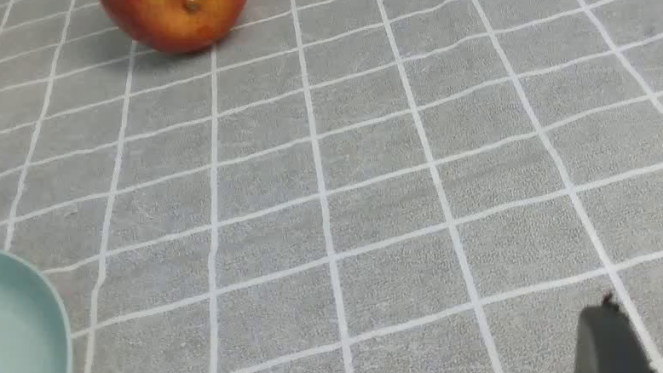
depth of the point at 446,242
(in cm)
Roughly 29.1 centimetres.
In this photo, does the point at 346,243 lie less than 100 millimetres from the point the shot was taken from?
No.
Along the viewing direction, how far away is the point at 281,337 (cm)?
28.1 centimetres or so.
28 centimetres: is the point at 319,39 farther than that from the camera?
Yes.
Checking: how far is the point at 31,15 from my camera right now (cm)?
Roughly 52.9 centimetres.
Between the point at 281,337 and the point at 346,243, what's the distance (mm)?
~46 millimetres
